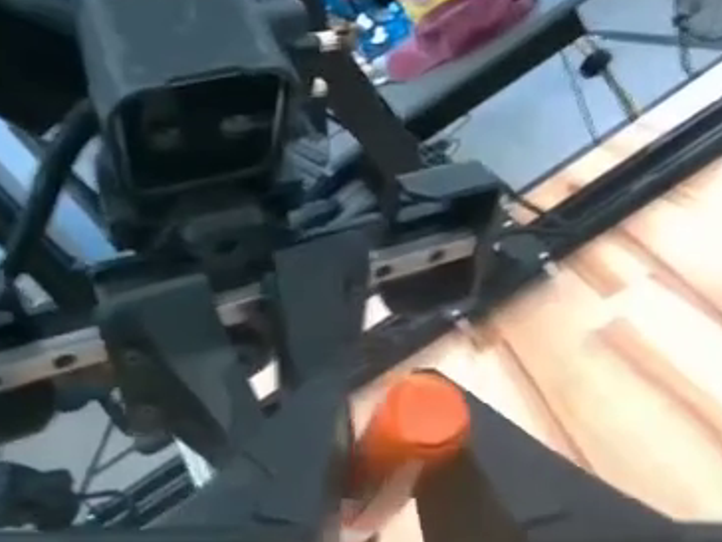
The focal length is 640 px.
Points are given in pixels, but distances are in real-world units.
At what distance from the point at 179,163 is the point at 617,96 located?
127.9cm

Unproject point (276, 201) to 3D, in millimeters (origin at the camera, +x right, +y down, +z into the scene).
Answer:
(-26, -21, 197)

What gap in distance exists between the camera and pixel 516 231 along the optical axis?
743mm

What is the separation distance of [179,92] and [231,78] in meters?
0.01

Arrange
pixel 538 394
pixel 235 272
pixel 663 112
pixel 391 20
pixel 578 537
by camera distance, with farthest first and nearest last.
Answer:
1. pixel 391 20
2. pixel 663 112
3. pixel 538 394
4. pixel 235 272
5. pixel 578 537

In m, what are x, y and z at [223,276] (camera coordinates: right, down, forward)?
(-0.041, 0.002, 0.188)

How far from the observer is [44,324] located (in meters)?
0.18

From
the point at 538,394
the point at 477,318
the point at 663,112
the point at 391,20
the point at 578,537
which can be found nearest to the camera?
the point at 578,537

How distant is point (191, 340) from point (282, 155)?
6.2 cm

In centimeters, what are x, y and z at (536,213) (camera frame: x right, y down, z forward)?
(20.5, -6.7, 77.6)

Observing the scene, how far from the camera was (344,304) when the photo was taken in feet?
0.59

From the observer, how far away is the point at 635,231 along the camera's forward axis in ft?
2.15

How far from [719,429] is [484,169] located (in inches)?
12.63

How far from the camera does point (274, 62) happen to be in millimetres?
162

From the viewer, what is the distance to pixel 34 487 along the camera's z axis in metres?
0.73

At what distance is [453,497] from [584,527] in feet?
0.07

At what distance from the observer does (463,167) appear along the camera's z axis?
0.705 ft

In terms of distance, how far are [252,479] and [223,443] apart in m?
0.10

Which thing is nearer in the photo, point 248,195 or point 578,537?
point 578,537

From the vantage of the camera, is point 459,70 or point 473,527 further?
point 459,70

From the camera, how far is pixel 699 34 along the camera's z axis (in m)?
2.65

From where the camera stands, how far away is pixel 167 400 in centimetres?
17.0

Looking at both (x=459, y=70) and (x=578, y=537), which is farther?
(x=459, y=70)
